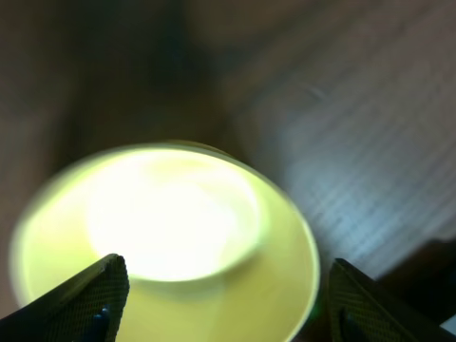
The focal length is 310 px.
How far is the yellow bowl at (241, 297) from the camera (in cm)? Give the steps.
Real size: about 16.4 cm
Edge pixels: (12, 242), (313, 242)
Size in the image = 313 - 12 = 301 px
Depth = focal length * real size / size in the image = 310 * 16.4 / 301 = 16.9 cm
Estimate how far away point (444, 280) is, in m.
0.177
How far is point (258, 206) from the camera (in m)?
0.163
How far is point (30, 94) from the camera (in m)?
0.140
